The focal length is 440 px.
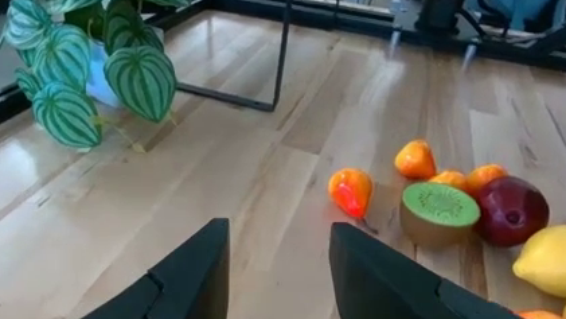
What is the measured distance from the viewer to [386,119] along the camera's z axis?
18.65 inches

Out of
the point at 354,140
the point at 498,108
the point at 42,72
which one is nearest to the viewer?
the point at 42,72

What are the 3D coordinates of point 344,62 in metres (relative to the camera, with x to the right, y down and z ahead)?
(0.082, -0.131, 0.604)

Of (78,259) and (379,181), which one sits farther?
(379,181)

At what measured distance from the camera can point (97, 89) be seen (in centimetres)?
36.2

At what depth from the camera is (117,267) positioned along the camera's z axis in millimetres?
257

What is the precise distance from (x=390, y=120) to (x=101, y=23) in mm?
299

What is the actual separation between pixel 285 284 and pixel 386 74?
0.389 meters

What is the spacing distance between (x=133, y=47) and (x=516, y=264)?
0.997 ft

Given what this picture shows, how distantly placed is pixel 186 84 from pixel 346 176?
0.243 m

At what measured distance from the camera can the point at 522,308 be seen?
274mm

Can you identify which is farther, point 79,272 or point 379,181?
point 379,181

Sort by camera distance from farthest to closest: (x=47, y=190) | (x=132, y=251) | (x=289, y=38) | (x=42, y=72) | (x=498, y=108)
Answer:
(x=289, y=38), (x=498, y=108), (x=42, y=72), (x=47, y=190), (x=132, y=251)

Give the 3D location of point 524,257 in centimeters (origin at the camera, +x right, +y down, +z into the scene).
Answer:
(14.8, 6.1, 28.0)

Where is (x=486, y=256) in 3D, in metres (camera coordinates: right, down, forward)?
(0.138, 0.067, 0.309)

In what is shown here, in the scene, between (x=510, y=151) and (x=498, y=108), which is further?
(x=498, y=108)

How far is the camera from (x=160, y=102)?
1.106 feet

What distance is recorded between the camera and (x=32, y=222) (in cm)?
27.7

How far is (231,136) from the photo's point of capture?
40.3 centimetres

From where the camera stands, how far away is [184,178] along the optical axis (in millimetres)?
342

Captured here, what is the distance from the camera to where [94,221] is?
0.941ft

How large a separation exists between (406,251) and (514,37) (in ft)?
1.788

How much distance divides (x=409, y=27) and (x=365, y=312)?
669mm
